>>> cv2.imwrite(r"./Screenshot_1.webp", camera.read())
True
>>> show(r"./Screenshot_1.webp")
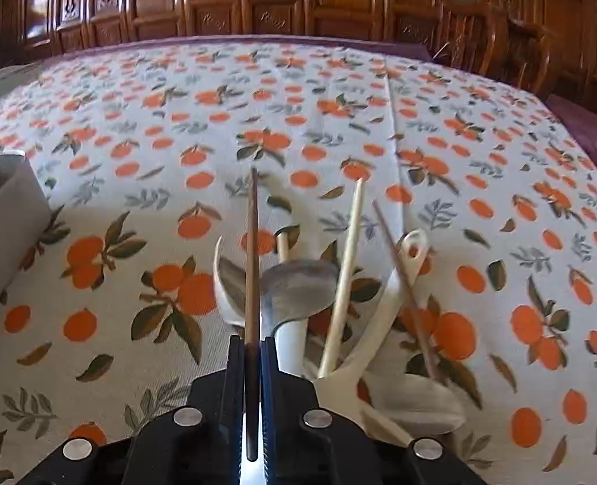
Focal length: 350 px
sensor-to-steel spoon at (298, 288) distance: 17.0 centimeters
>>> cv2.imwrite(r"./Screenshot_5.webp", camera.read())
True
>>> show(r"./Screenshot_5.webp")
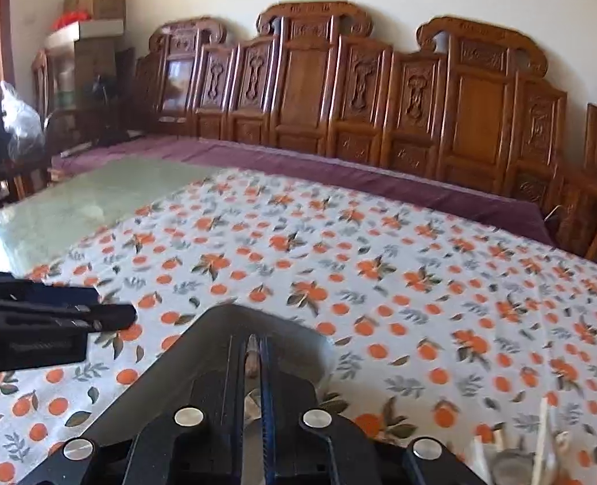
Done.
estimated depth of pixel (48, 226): 54.9 centimeters
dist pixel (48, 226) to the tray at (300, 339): 54.6 centimeters
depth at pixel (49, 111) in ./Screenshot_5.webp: 147.3 centimeters
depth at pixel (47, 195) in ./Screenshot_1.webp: 24.0 centimeters
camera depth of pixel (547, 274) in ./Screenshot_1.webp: 20.2 centimeters
